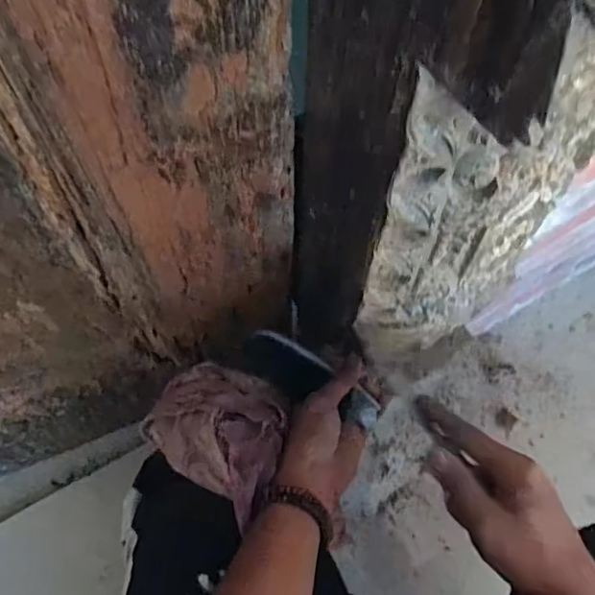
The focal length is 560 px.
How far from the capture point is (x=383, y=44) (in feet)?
0.908

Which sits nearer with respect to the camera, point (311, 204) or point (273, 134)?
point (273, 134)

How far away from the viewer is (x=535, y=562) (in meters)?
0.371

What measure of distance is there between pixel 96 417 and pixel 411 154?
551 millimetres

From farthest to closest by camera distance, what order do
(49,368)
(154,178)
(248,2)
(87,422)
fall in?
(87,422), (49,368), (154,178), (248,2)

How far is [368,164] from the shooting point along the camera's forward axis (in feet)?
1.141

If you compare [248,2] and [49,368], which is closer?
[248,2]

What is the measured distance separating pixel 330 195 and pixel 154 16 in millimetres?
182

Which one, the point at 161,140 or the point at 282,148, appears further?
the point at 282,148

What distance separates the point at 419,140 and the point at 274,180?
0.172 meters

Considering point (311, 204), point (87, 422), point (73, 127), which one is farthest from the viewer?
point (87, 422)

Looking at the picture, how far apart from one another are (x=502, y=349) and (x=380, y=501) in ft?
0.926

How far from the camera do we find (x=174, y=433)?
0.501 meters

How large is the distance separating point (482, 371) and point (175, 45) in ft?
2.101

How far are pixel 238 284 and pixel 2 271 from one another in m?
0.222

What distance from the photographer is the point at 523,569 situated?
0.370 m

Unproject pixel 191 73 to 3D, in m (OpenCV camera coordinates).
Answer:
(-0.063, -0.133, 0.332)

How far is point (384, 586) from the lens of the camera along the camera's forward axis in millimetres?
689

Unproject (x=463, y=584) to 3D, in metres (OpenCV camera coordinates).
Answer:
(0.203, 0.353, 0.689)

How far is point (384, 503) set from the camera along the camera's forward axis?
72.1 cm

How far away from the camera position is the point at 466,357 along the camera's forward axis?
0.809 meters

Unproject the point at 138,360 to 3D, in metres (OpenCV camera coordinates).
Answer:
(-0.180, 0.071, 0.635)

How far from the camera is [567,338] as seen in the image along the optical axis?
82.8 centimetres
